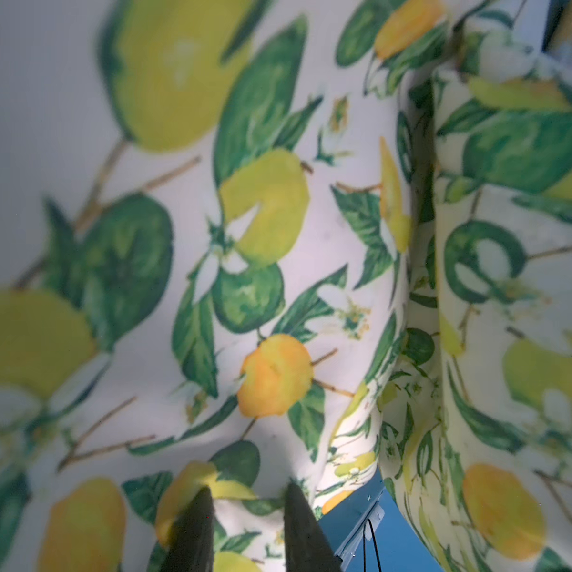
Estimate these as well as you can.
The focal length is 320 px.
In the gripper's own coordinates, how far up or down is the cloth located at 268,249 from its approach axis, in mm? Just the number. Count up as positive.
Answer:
65
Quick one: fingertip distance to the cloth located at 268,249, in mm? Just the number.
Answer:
65
